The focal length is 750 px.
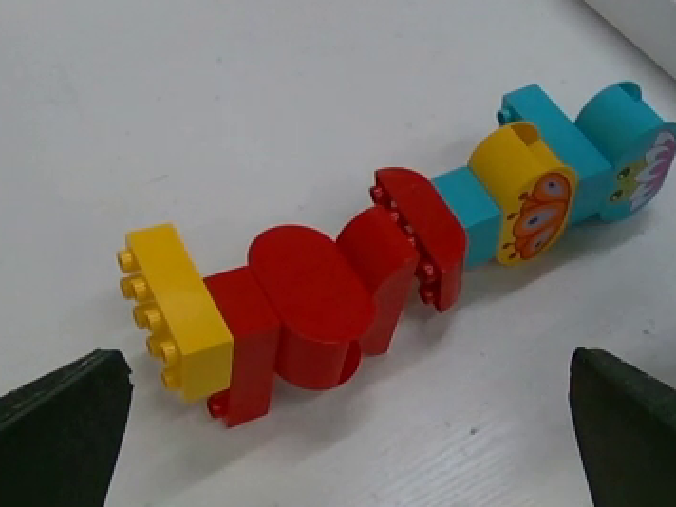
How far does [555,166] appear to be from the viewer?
0.32 metres

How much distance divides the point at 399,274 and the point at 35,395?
188mm

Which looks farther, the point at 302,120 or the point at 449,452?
the point at 302,120

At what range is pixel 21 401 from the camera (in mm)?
115

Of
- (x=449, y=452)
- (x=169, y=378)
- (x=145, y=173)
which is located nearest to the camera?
(x=169, y=378)

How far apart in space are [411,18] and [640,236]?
209 millimetres

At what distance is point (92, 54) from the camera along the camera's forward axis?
47.6 cm

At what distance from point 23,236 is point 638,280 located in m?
0.31

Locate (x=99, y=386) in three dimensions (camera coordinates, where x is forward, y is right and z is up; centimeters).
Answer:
(13.9, -4.4, -2.5)

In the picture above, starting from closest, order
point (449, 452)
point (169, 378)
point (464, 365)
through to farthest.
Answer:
point (169, 378) → point (449, 452) → point (464, 365)

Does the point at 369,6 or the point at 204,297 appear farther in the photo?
the point at 369,6

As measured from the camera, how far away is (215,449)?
31.0 cm

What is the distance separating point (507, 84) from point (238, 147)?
0.16 meters

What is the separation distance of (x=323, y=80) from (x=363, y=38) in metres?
0.04

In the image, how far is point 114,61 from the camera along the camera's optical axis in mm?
470

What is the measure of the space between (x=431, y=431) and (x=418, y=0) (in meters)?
0.30

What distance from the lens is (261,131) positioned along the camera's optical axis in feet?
1.39

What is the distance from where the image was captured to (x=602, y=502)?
0.13m

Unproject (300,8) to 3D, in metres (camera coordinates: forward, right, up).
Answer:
(0.488, -0.024, 0.158)

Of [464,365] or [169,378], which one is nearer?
[169,378]

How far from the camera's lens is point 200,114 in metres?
0.43

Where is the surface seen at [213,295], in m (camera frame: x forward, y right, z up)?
(0.279, -0.046, -0.016)

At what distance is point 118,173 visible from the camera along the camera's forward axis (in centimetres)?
41.2
